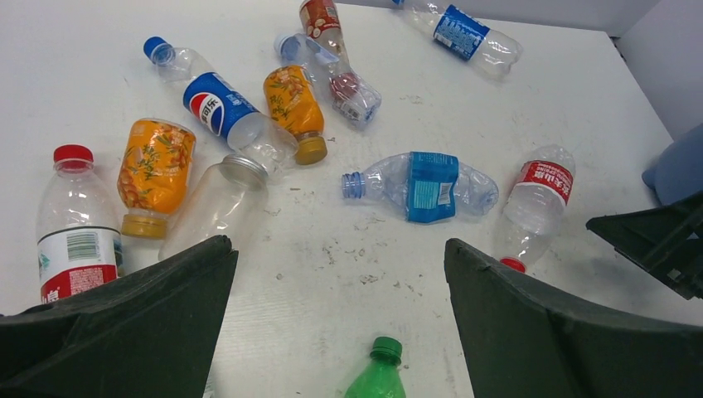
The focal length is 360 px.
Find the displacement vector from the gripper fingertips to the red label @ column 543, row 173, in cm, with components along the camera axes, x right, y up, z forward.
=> (26.5, 5.7, 32.9)
